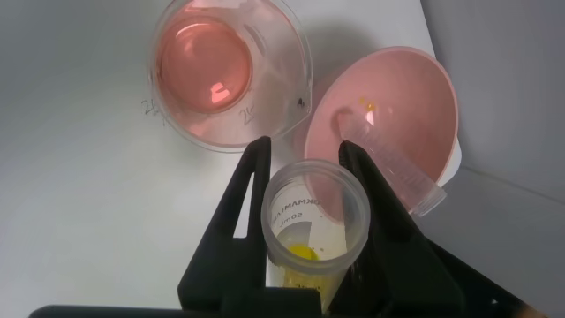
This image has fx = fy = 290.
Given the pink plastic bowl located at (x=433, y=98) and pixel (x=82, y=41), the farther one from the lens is the pink plastic bowl located at (x=433, y=98).
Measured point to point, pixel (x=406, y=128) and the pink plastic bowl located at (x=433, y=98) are 3.9 cm apart.
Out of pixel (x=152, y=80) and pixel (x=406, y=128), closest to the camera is pixel (x=152, y=80).
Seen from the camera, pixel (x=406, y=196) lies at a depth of 26.1 cm.
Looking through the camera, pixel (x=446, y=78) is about 22.9 cm away.
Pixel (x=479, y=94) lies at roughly 29.8 cm from the camera.
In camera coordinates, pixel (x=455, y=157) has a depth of 37.8 cm.
